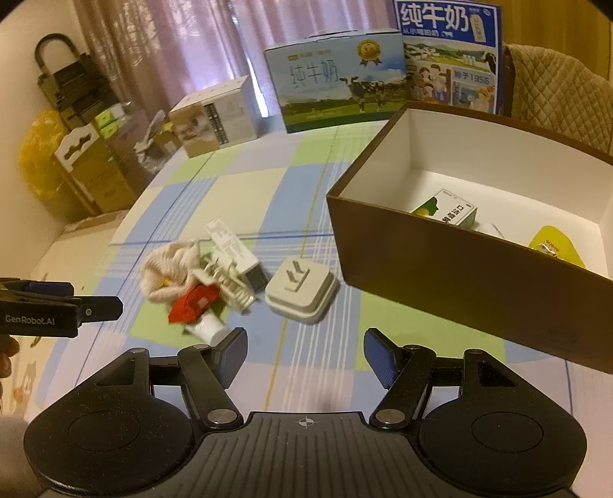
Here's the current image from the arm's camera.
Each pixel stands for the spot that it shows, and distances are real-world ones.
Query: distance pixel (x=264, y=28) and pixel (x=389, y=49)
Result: Just about 1087 mm.
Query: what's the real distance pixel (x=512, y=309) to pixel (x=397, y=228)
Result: Estimated: 122 mm.
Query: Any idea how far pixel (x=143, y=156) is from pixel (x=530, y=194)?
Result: Looks like 1307 mm.
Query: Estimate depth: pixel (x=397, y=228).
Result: Its depth is about 205 mm.
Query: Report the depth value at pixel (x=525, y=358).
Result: About 203 mm.
